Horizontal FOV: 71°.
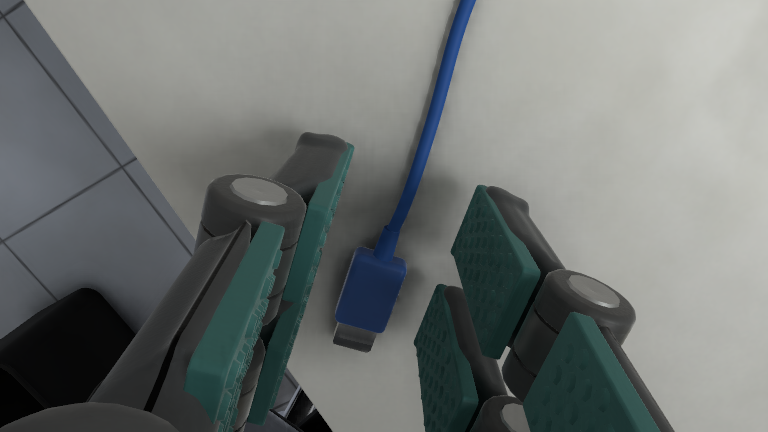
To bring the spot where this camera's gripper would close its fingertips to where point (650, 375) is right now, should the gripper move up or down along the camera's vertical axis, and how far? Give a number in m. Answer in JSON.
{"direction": "down", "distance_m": 0.037}

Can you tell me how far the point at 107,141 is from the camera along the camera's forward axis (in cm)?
91.8

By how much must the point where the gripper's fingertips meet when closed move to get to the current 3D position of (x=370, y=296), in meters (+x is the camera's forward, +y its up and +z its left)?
(0.030, -0.008, 0.004)

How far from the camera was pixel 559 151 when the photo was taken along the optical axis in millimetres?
150

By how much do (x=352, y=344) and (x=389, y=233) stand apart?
39 mm

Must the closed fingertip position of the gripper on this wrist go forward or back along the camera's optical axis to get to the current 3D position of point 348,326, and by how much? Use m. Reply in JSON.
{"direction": "forward", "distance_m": 0.036}

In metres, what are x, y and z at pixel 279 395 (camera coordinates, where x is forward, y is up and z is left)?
(1.115, -0.369, 0.215)

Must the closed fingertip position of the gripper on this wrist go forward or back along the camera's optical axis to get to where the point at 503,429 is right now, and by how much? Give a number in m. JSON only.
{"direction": "back", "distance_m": 0.028}

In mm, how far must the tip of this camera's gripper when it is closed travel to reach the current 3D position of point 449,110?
51

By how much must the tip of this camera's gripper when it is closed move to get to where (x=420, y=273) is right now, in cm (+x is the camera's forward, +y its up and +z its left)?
(3.6, -0.2, -1.1)

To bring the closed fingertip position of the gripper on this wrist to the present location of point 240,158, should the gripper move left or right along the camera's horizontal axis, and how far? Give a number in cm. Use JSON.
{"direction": "left", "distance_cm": 4.0}

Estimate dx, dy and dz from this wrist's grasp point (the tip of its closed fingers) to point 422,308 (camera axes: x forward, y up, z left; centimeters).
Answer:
(4.1, -1.3, -1.2)

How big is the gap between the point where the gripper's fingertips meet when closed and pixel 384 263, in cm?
2.7

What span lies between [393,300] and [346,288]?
1.4cm

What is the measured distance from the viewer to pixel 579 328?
3.21 inches

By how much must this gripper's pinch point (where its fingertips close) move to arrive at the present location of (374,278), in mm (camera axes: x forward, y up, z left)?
(28, -2, 3)

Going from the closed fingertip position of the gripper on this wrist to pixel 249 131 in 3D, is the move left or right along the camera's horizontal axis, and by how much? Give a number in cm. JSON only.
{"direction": "left", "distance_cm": 3.7}

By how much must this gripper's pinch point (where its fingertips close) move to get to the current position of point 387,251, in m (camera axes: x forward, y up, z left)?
(0.026, 0.006, -0.001)

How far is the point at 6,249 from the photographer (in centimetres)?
99.5

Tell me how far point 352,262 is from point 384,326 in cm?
2.3
